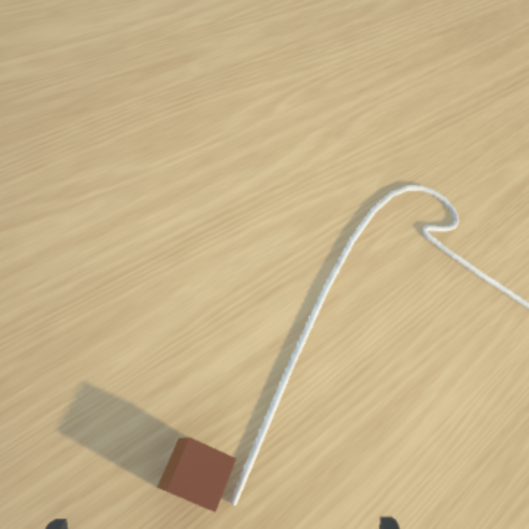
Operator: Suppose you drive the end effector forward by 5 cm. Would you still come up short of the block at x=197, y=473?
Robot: Yes.
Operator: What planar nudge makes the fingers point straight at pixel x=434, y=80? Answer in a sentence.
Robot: Shift 13.0 cm right and 11.9 cm up.
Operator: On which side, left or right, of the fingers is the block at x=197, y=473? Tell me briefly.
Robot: Left, as far as I can tell.
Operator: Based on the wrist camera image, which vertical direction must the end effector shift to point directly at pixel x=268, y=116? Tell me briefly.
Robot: Needs to go up.
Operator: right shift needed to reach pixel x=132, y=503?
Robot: No.
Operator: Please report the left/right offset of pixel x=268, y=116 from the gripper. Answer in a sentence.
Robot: That's 0.9 cm right.
